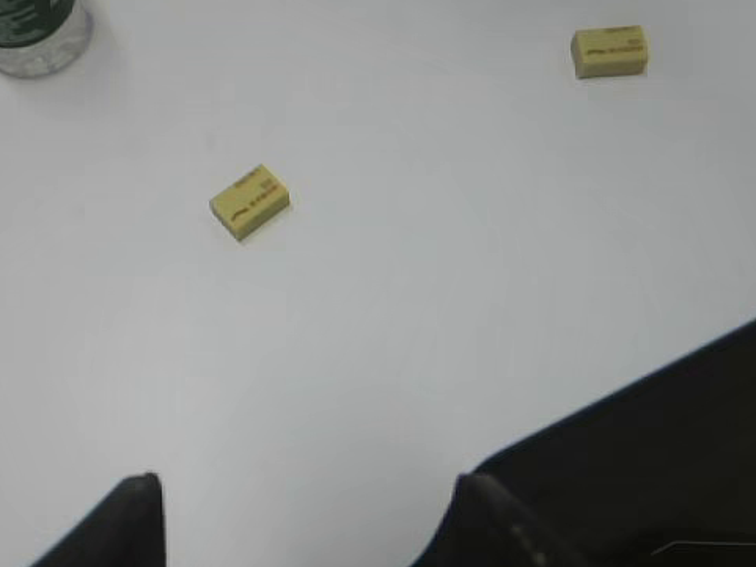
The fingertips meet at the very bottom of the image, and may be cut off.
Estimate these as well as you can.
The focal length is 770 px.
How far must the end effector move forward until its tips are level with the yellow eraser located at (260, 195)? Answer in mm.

about 255 mm

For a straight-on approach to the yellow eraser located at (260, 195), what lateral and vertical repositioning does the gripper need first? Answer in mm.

left 17 mm, then up 3 mm

